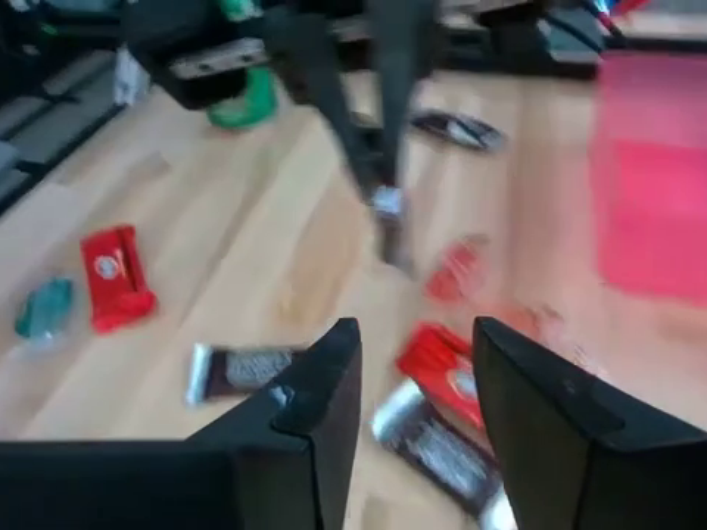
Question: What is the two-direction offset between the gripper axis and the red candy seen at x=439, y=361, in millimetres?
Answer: Go 18 millimetres right and 78 millimetres down.

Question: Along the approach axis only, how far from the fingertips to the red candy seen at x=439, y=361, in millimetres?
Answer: Something like 117 millimetres.

